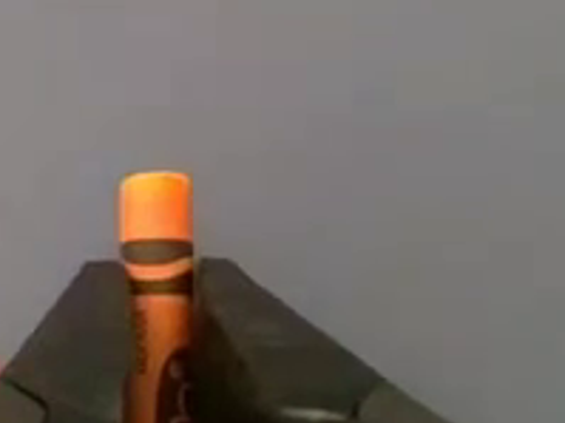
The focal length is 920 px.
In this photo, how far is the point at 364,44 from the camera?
0.136 m

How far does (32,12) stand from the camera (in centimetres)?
13.6

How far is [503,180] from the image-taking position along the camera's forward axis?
13.3 cm

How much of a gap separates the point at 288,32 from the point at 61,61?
1.32 inches

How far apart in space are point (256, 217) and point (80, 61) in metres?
0.035

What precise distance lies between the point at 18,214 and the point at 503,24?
0.241 feet

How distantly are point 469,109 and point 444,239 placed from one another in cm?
1.9

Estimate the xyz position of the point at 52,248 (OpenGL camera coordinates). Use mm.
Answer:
(-33, -5, -128)

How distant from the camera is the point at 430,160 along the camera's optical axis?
13.3 centimetres

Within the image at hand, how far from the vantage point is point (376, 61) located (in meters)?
0.136

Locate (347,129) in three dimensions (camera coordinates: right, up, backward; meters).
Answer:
(0.008, 0.012, -0.133)

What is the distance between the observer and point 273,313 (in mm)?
93

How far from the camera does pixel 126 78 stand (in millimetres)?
134

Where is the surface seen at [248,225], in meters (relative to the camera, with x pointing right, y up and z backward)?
(-0.005, -0.002, -0.130)

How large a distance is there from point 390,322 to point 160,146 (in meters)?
0.039

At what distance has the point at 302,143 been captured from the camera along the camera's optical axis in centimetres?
13.3

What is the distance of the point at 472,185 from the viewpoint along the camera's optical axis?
132 mm
